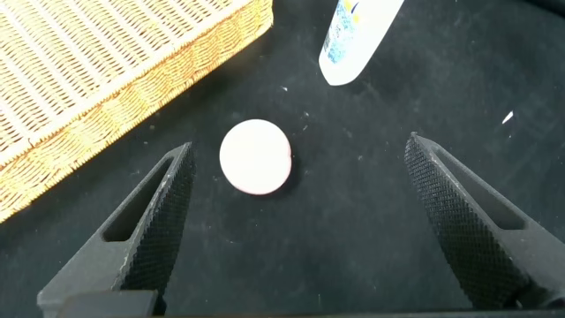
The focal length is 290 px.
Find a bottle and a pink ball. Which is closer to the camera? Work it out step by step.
Bottle: at (364, 17), depth: about 22.5 cm
Pink ball: at (256, 160), depth: about 25.3 cm
Compare the depths: 22.5 < 25.3
Answer: bottle
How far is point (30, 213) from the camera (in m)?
0.259
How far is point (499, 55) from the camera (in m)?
0.356
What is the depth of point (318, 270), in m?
0.261
